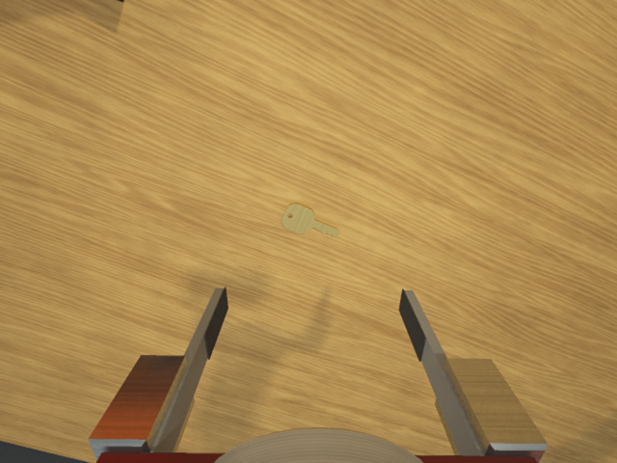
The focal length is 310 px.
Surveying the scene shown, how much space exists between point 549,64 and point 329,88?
0.452 feet

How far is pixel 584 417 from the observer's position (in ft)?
1.165

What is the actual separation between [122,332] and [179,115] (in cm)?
22.7

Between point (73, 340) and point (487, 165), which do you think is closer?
point (487, 165)

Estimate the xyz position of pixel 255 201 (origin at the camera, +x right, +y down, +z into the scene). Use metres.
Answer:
(-0.041, -0.024, 0.244)

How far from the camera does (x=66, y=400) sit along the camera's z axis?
0.367m

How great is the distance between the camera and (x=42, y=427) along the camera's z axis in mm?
394

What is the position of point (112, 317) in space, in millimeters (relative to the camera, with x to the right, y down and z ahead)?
(-191, 84, 305)

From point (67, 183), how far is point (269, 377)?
0.857 ft

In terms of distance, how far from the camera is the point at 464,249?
25.9 centimetres

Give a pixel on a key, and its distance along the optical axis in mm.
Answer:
(305, 220), 246 mm

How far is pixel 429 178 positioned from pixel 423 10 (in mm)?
105

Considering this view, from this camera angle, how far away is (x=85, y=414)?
1.241 ft

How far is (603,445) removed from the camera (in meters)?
0.379

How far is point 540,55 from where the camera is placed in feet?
0.636

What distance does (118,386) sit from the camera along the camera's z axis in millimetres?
352

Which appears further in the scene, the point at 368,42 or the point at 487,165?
the point at 487,165

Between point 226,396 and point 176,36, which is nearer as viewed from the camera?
point 176,36
